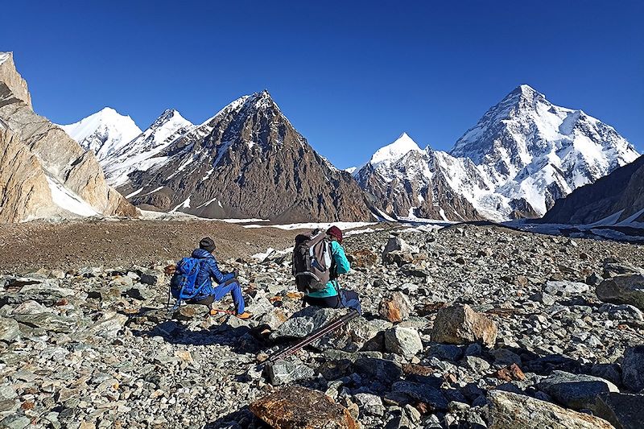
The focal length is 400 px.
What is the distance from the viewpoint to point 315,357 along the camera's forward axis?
6.12m

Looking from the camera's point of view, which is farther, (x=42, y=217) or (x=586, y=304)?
(x=42, y=217)

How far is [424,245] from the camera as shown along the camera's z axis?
65.4ft

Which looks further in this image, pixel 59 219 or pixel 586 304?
pixel 59 219

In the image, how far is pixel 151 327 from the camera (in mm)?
8039

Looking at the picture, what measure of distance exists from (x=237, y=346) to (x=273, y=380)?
1951 millimetres

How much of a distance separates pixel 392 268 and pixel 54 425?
1223 cm

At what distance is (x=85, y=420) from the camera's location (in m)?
4.33

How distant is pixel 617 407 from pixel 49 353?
24.3ft

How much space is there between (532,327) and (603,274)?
7.96 meters

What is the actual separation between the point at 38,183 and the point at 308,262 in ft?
176

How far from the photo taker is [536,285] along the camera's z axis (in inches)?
484

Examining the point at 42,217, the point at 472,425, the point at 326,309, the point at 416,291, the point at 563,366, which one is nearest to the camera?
the point at 472,425

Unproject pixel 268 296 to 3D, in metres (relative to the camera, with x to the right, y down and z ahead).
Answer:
(-1.47, 2.26, 10.86)

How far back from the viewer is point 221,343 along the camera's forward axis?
23.7ft

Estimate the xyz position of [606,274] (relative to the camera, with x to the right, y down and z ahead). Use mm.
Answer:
(9473, 2010, 13156)

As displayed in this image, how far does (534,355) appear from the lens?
5.91 m

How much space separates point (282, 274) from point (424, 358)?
29.0ft

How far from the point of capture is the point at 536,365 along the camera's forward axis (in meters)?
5.52

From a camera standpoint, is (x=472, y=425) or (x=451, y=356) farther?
(x=451, y=356)

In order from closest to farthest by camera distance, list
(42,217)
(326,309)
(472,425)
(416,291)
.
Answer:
(472,425) → (326,309) → (416,291) → (42,217)

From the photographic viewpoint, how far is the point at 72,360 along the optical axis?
20.0 feet

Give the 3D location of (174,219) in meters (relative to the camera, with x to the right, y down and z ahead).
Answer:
(-25.98, 0.85, 69.50)
